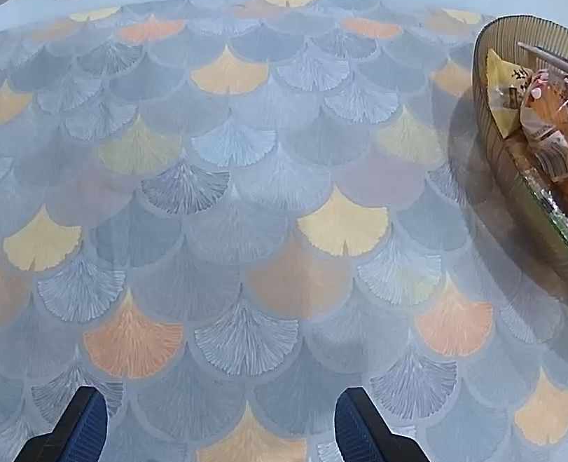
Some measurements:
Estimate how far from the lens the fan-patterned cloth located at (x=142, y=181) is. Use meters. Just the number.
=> 0.270
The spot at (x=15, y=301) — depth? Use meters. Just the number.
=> 0.228
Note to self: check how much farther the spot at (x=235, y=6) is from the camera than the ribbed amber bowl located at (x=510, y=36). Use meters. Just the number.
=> 0.075
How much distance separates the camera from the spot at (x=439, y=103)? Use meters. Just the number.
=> 0.324
